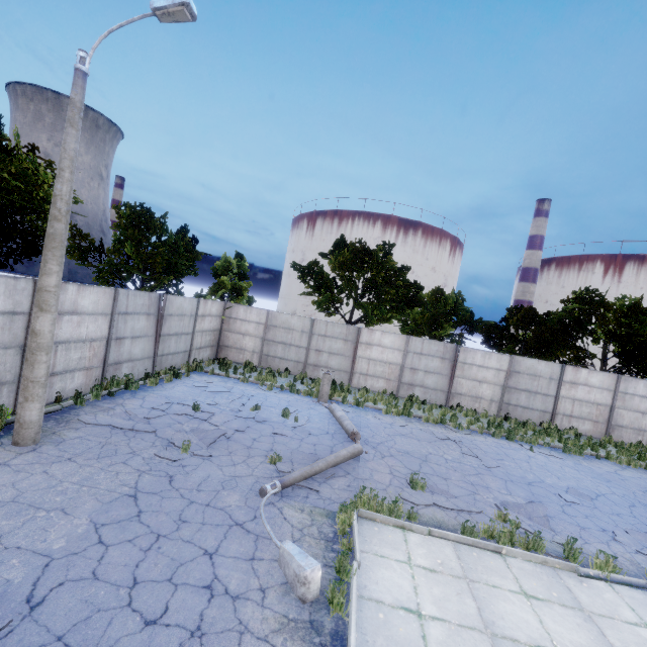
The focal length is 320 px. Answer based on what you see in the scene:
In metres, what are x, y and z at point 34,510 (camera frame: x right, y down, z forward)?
(-4.99, 3.23, 5.59)

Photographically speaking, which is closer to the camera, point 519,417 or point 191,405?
point 191,405

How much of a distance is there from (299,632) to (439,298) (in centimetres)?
2467

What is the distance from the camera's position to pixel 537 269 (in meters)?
73.7

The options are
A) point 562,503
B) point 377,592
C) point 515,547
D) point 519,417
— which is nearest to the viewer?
point 377,592

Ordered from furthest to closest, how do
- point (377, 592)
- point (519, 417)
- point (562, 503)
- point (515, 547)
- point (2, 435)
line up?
point (519, 417)
point (562, 503)
point (2, 435)
point (515, 547)
point (377, 592)

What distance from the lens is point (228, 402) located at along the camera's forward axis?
12.9 m

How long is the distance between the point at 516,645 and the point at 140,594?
5404 millimetres

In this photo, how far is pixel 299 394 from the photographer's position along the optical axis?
16000 mm

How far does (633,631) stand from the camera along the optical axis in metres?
5.33

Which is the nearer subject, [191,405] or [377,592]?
[377,592]

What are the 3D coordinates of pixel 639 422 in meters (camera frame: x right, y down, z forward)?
(17.41, 5.43, 17.83)

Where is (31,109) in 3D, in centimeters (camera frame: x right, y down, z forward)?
(-6891, -5052, 7644)

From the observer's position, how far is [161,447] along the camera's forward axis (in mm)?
8484

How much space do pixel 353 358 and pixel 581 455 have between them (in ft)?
38.0

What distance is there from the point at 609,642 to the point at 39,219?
20819mm

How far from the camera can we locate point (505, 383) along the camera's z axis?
18.5 meters

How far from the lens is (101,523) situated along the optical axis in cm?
557

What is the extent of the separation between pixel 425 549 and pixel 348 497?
6.44ft

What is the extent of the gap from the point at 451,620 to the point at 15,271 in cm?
9826

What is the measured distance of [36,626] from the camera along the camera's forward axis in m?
3.83

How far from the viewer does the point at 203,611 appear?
437 centimetres

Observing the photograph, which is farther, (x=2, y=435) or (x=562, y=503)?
(x=562, y=503)
